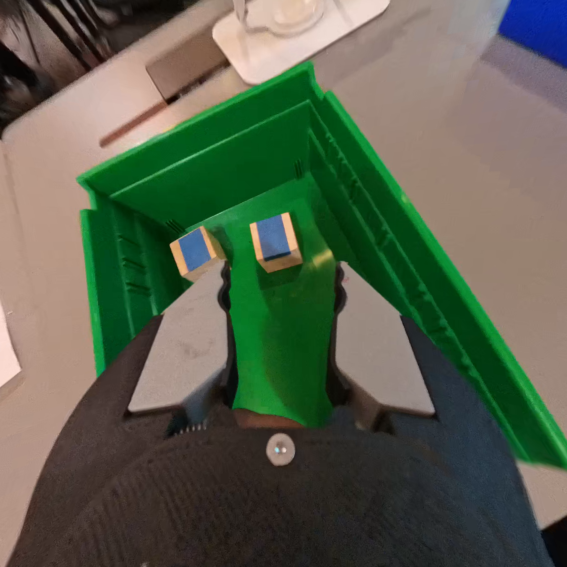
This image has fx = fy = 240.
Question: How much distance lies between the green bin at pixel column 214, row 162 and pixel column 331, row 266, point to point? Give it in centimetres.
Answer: 15 centimetres

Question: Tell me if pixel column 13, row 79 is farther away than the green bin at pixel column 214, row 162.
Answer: yes

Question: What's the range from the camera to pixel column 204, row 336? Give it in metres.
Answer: 0.08 metres

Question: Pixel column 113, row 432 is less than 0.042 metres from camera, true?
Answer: no

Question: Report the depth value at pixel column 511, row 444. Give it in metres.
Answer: 0.12 metres

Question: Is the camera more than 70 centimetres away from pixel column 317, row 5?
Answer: no

